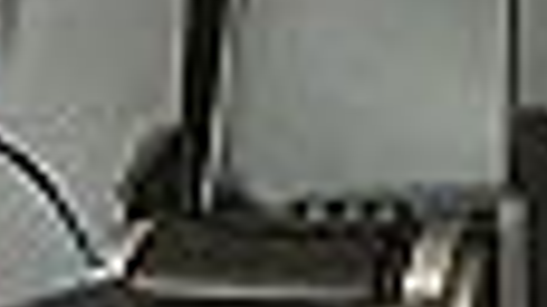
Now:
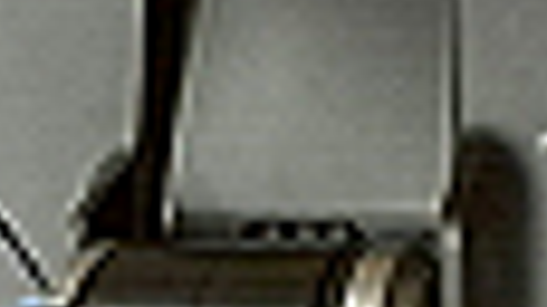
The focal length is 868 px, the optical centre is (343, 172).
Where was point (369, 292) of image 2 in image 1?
[428, 272]
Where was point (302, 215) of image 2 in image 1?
[349, 193]
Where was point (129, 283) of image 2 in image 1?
[179, 259]
